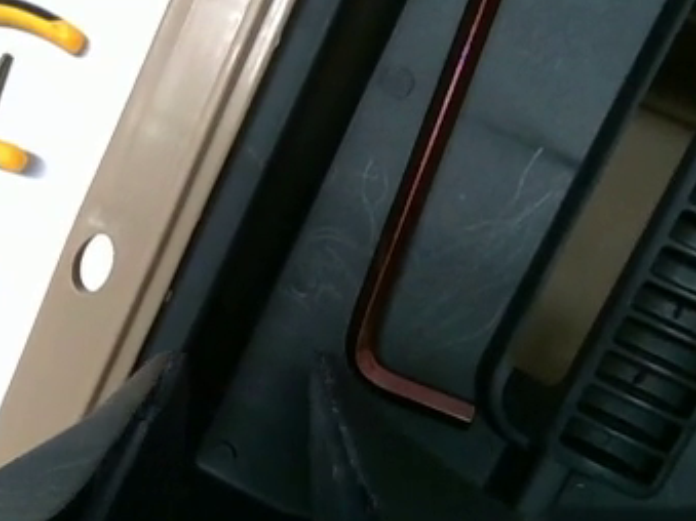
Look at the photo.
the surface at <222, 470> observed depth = 0.230 metres
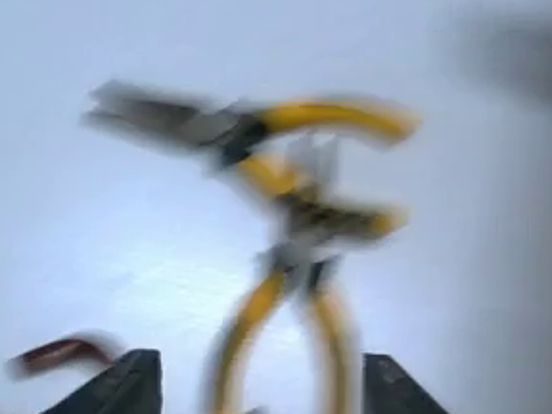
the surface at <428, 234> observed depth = 0.405 metres
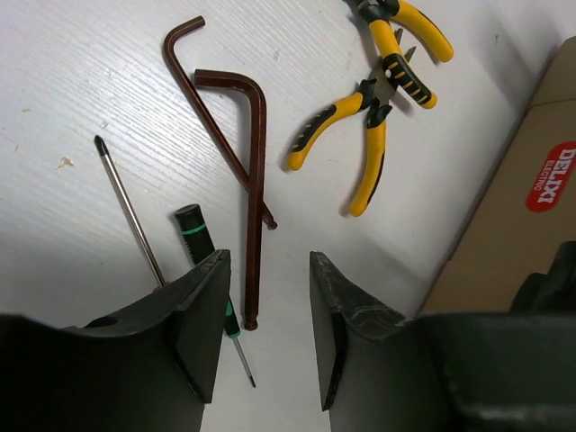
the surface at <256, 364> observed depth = 0.267 metres
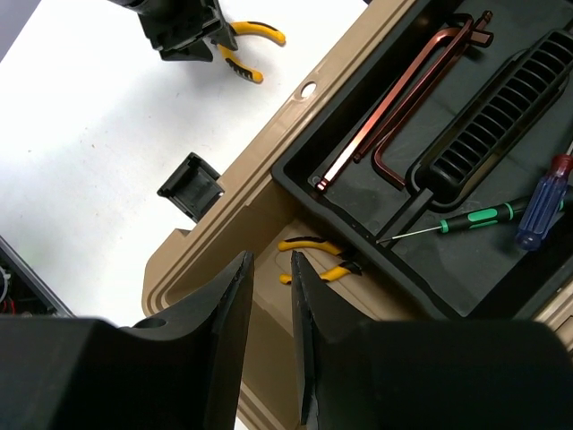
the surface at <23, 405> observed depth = 0.029 metres
